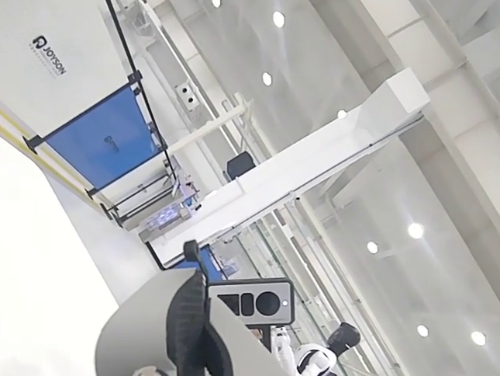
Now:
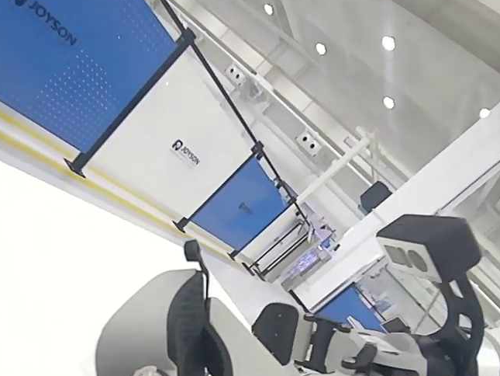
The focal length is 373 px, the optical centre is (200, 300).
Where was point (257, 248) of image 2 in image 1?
[119, 191]
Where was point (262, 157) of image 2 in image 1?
[139, 93]
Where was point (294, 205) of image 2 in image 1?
[164, 154]
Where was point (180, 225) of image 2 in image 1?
[31, 144]
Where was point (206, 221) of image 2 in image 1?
[64, 147]
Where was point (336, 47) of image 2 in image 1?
[231, 4]
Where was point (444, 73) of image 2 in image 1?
[318, 65]
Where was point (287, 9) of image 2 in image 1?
out of view
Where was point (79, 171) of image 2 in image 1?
out of view
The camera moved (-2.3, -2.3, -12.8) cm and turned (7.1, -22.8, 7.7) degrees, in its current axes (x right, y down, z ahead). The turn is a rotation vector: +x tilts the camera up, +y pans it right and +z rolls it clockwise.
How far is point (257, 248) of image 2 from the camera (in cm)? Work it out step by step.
In image 1: (119, 191)
Lens distortion: small
Without the rotation = (119, 191) rotated by (-7.1, 22.8, -7.7) degrees = (259, 242)
Parallax in y = 242 - 248 = -6 px, too small to triangulate
Depth ~ 514.7 cm
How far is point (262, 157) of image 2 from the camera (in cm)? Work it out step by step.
In image 1: (139, 93)
Lens distortion: small
Without the rotation = (139, 93) rotated by (-7.1, 22.8, -7.7) degrees = (265, 149)
Parallax in y = 149 - 157 = -8 px, too small to triangulate
Depth ~ 380.9 cm
